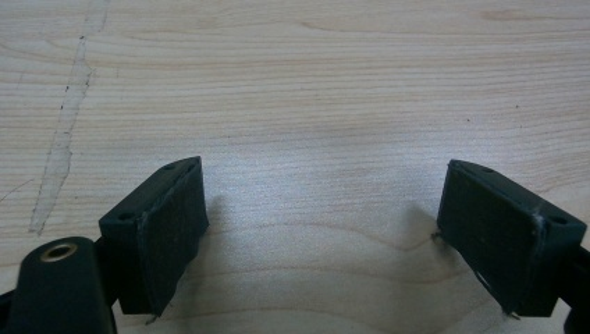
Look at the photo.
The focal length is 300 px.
Measure the straight-line distance from point column 394, row 21 to point column 146, row 39. (in cm)
13.3 centimetres

Camera distance of point column 411, row 113, in cm?
13.8 centimetres

For my depth test, please say which of point column 146, row 39 and point column 110, row 176 is the farther object.
point column 146, row 39

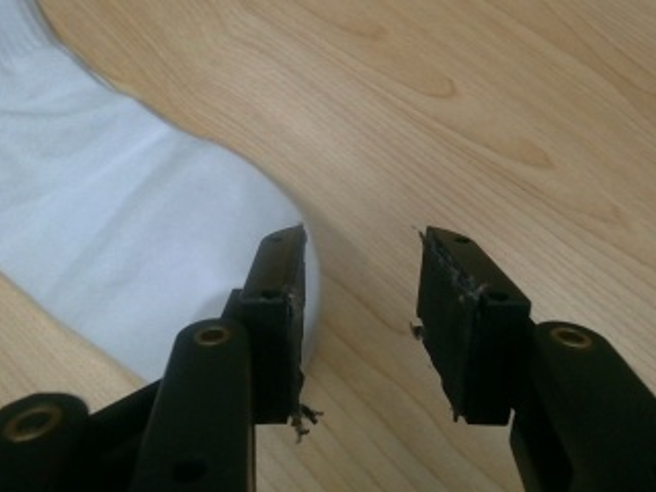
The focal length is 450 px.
Measure the straight-line distance from point column 201, row 279 to point column 511, row 171. (in cm)
13.1 centimetres

Camera distance of point column 269, row 462, in cm?
15.4 centimetres

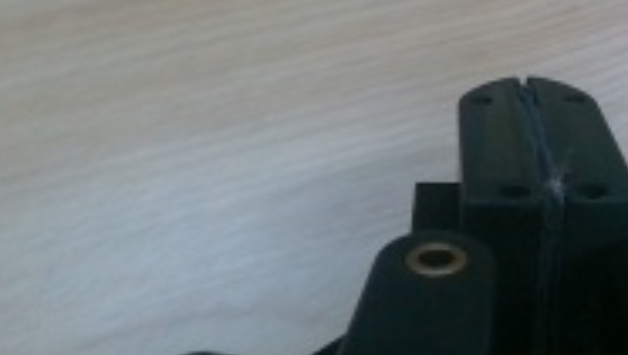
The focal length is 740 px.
Measure the straight-line distance from point column 275, row 251 to point column 170, row 150. (in cm)
3.1 centimetres

Camera distance of point column 143, row 180, in cm?
15.2 centimetres

